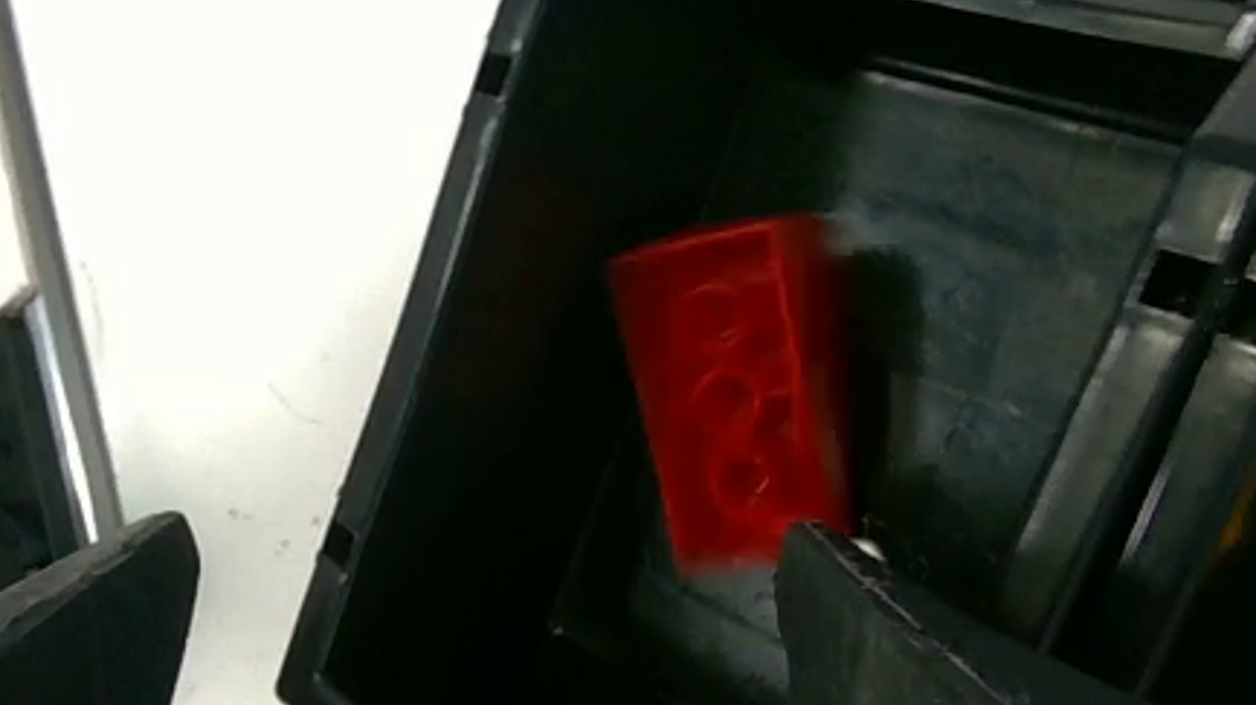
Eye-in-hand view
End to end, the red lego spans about 0.06 metres.
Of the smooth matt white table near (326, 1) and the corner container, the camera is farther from the smooth matt white table.
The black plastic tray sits 0.21 metres from the camera.
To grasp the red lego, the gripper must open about 0.04 metres.
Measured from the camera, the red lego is 0.21 metres away.
